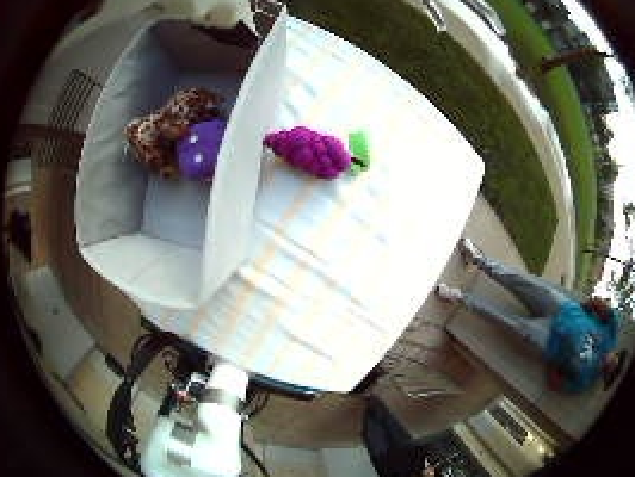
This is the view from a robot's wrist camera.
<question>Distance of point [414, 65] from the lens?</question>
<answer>Depth: 83.0 cm.</answer>
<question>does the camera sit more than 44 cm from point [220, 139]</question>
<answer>no</answer>
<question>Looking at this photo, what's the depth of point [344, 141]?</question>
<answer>Looks like 27.8 cm.</answer>
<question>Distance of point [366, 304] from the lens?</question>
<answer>The depth is 34.9 cm.</answer>
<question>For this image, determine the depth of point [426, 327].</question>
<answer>I'd say 135.1 cm.</answer>
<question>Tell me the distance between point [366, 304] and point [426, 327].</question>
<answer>They're about 147.7 cm apart.</answer>
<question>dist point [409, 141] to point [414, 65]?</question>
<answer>approx 131.4 cm</answer>
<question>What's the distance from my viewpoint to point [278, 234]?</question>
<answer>29.9 cm.</answer>
